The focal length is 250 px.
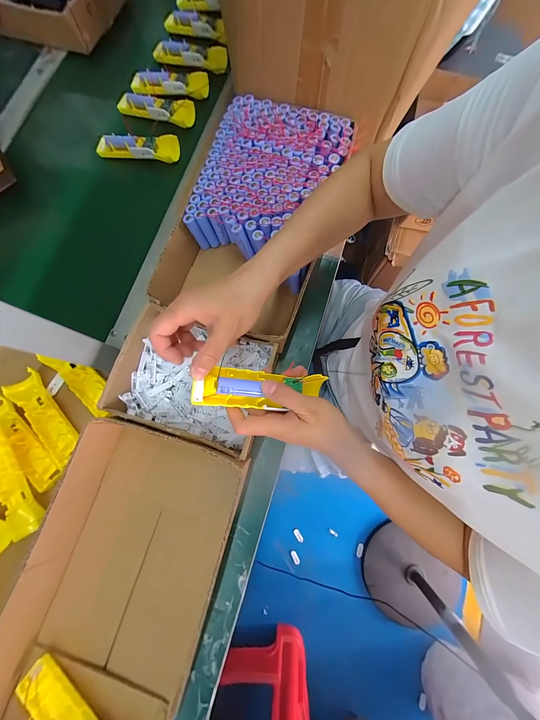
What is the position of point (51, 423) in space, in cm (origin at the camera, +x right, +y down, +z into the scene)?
(-33.4, 9.7, 38.4)

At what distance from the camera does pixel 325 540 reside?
3.371 ft

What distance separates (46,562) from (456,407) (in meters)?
0.508

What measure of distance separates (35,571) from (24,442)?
0.173m

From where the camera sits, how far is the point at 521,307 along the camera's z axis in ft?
0.547

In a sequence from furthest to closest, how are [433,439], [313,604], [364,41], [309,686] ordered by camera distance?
[313,604], [309,686], [364,41], [433,439]

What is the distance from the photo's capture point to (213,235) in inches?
17.14

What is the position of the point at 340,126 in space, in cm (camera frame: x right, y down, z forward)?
(11.8, -39.1, 42.1)

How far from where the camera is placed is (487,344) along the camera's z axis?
0.187 metres

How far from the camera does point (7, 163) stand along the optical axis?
0.484 meters

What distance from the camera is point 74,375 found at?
402mm

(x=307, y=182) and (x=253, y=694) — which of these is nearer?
(x=307, y=182)

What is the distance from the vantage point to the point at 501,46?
2.620 feet

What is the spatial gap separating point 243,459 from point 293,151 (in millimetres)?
481

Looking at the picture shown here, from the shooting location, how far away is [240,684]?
775mm

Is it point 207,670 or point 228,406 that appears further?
point 207,670

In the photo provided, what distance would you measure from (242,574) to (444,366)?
387mm

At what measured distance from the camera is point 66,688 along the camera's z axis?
0.313 metres

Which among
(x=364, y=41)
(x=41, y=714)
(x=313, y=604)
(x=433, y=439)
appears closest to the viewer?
(x=433, y=439)

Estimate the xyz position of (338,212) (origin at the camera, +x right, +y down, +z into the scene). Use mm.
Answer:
(80, -170, 290)

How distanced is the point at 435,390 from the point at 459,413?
27 millimetres

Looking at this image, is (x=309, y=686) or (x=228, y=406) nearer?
(x=228, y=406)

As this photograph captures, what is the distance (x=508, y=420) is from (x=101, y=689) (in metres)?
0.559
